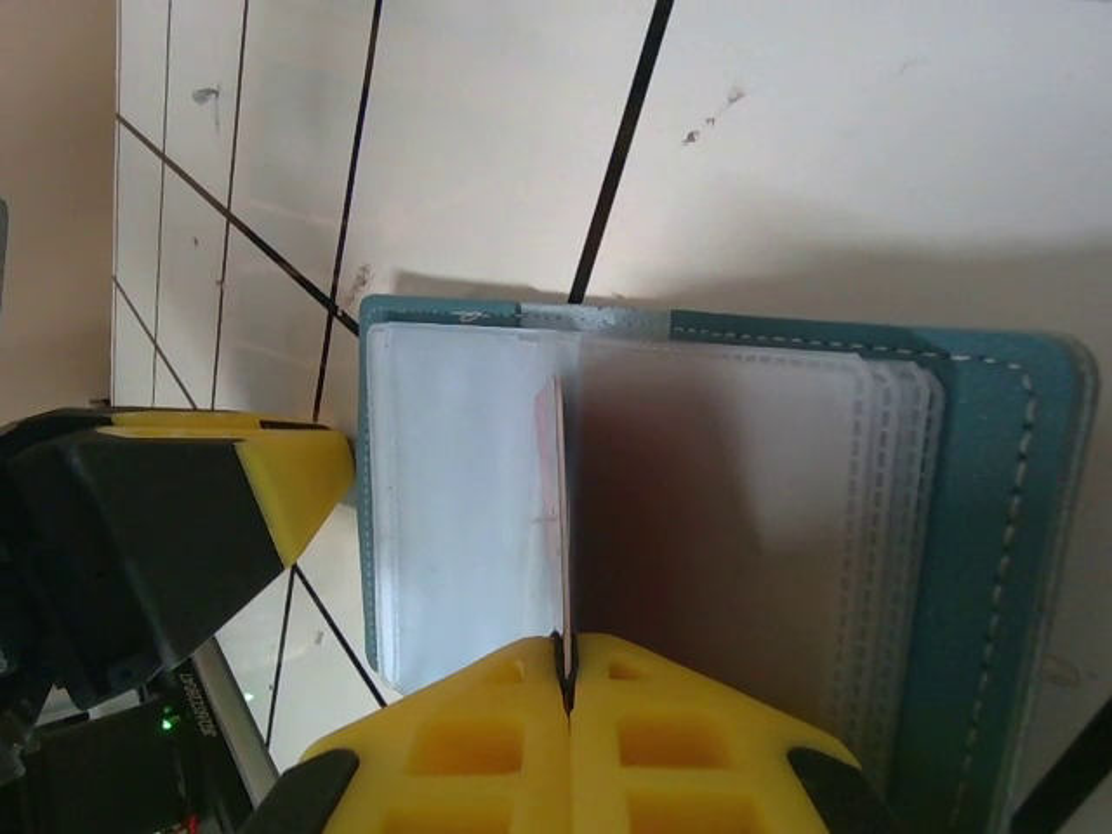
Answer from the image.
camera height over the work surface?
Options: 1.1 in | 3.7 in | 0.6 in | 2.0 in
3.7 in
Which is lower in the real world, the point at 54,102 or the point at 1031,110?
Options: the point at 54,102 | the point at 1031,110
the point at 1031,110
